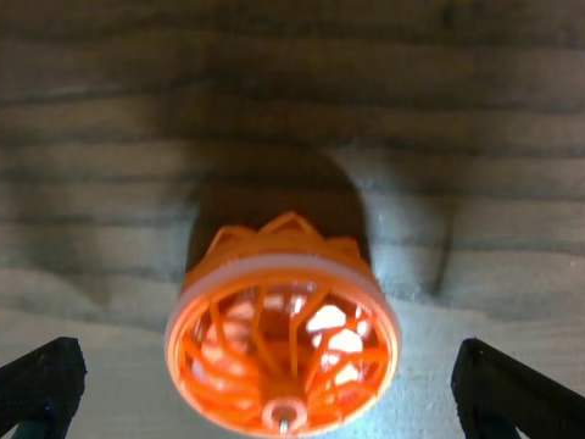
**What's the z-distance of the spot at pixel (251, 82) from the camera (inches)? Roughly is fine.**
3 in

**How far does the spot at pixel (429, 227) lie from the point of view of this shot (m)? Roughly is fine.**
0.10 m

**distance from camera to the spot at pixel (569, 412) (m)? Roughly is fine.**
0.07 m

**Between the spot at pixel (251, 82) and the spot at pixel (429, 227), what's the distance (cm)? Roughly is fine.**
5 cm

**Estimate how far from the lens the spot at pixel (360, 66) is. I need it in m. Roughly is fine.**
0.08 m

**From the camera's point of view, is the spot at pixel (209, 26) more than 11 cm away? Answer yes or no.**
no

